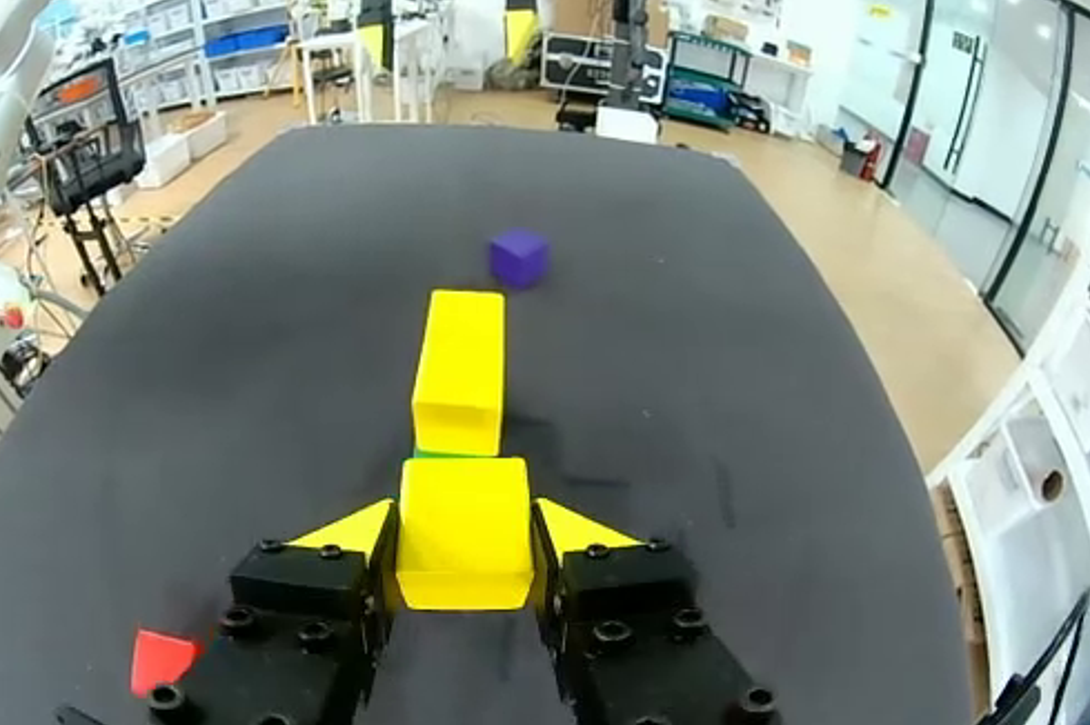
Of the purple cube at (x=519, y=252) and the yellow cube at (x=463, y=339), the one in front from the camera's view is the yellow cube.
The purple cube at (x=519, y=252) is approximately 4.3 cm in width.
